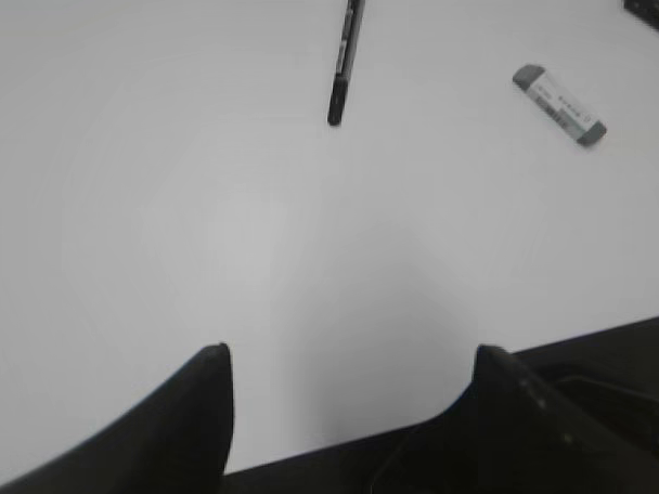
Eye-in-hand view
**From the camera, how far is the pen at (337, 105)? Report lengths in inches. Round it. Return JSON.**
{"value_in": 13}

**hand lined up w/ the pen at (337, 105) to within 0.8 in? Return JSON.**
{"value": false}

